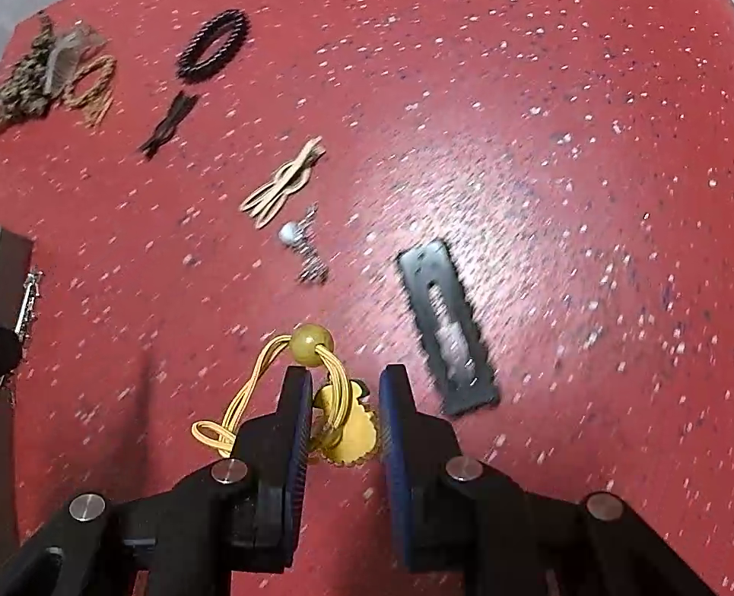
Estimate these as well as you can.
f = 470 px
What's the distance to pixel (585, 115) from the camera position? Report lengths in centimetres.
It's about 22.0 cm away.
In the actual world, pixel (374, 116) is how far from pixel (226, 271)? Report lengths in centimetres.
Approximately 12.0 cm.
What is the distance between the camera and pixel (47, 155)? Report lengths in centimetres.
Close to 31.9 cm.
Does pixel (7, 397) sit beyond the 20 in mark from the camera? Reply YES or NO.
NO
